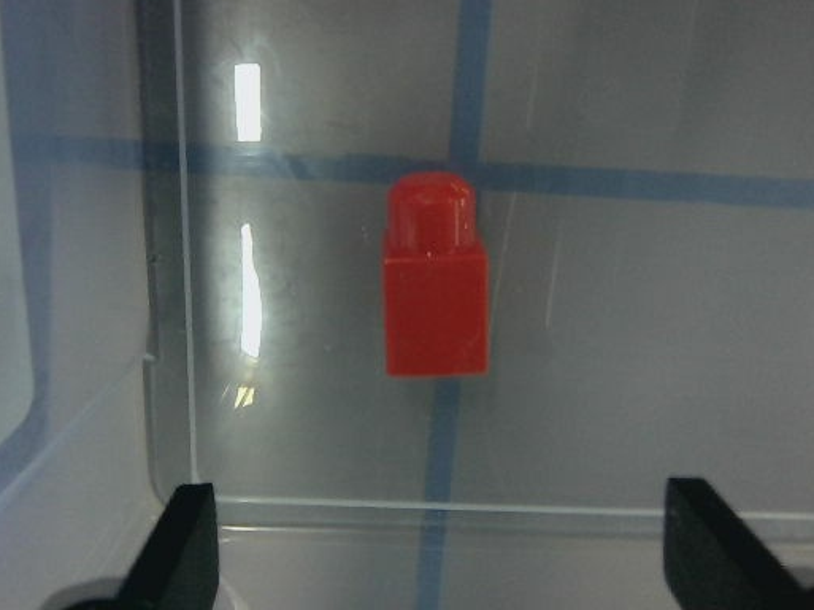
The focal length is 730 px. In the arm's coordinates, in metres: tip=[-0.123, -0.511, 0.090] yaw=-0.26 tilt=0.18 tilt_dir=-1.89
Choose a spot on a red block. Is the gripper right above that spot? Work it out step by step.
Red block: at (435, 277)
Spot straight below the gripper: (421, 354)
Gap right in the image ≈ 0.004 m
Gap up in the image ≈ 0.024 m
Image right, in the arm's axes = (cos(yaw), sin(yaw)) = (cos(-0.26), sin(-0.26)) = (0.966, -0.257)
Image up, in the arm's axes = (-sin(yaw), cos(yaw)) = (0.257, 0.966)
Move = gap right × image right + gap up × image up = 0.004 × (0.966, -0.257) + 0.024 × (0.257, 0.966) = (0.010, 0.022) m
Goal = tip + move = (-0.123, -0.511) + (0.010, 0.022) = (-0.113, -0.489) m
Distance to move = √(0.010² + 0.022²) = 0.024 m
Lined up (within 0.02 m)? 0.024 ≥ 0.02, so no
